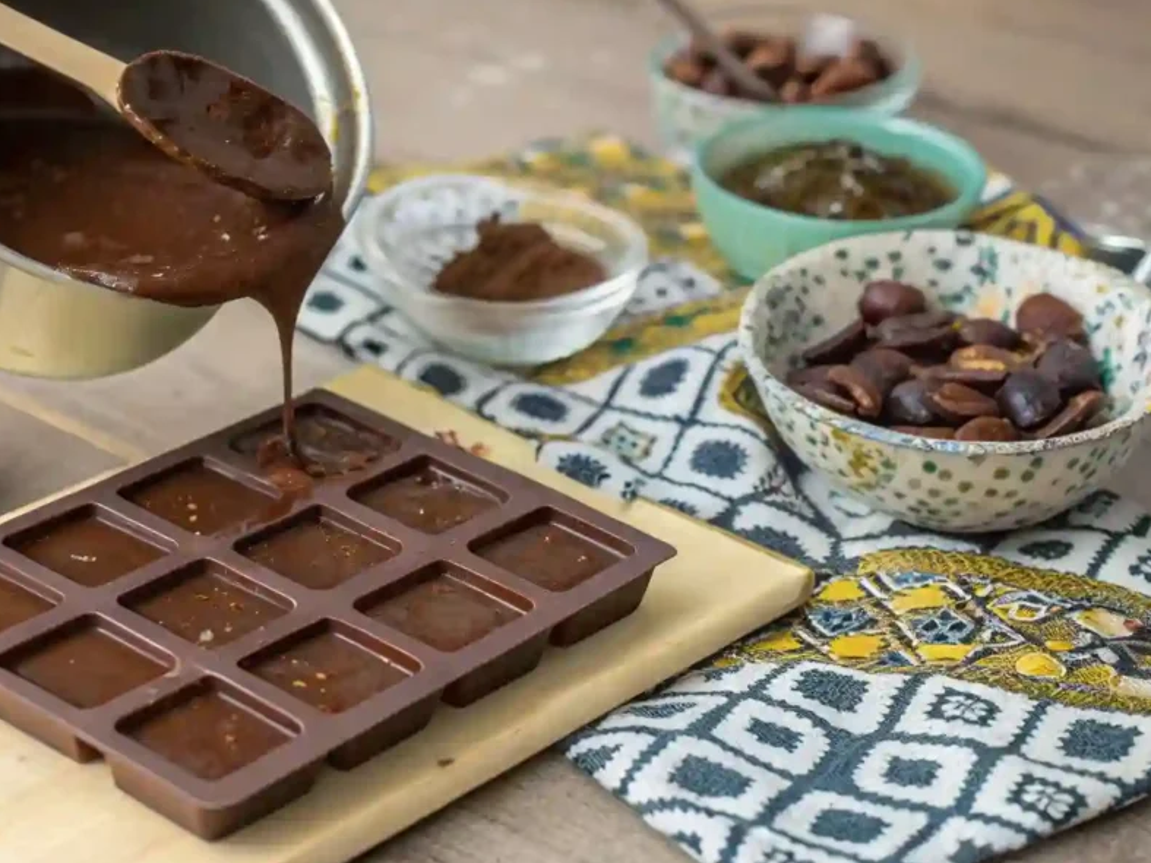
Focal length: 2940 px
Operator: How far would I have to move to get from the silicone chocolate mold @ (x=259, y=604) to the floral patterned bowl @ (x=965, y=291) in a straight line?
Robot: approx. 0.284 meters
Operator: In this picture, how far from the camera is the floral patterned bowl @ (x=965, y=291)?
Robot: approx. 0.963 meters
Operator: Tell me the distance between the camera and the small glass bowl of cocoa powder @ (x=500, y=265).
Robot: approx. 0.986 meters
Operator: Quick one: depth of the silicone chocolate mold @ (x=259, y=604)?
Robot: approx. 0.809 meters
Operator: distance from camera to the wooden spoon @ (x=163, y=98)?
Robot: approx. 0.839 meters
Operator: What distance separates the teal ceramic bowl @ (x=800, y=234) from the camera?
Robot: approx. 0.994 meters
Operator: Quick one: point (x=10, y=168) or point (x=606, y=135), which is farther out from the camera?
Robot: point (x=606, y=135)
